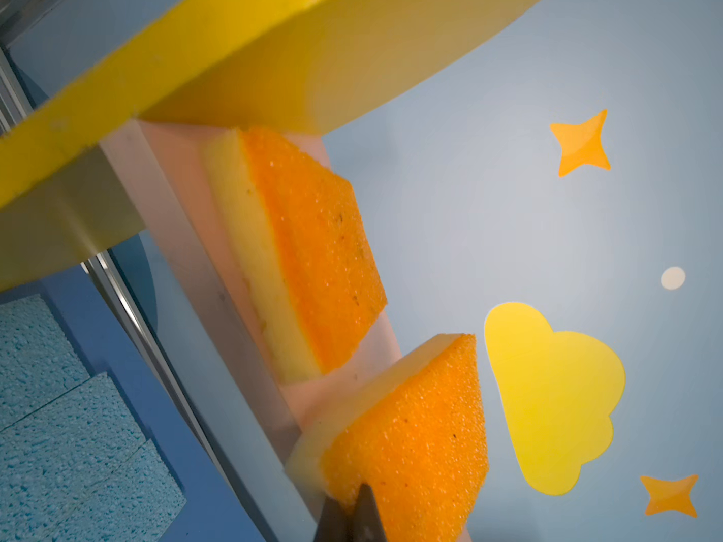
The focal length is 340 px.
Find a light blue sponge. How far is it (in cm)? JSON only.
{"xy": [16, 486], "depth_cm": 23.1}
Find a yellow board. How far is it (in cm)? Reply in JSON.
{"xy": [270, 55], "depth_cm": 8.0}
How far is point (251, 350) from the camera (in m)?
0.099
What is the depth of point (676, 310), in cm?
34.8
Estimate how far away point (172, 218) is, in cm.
8.7
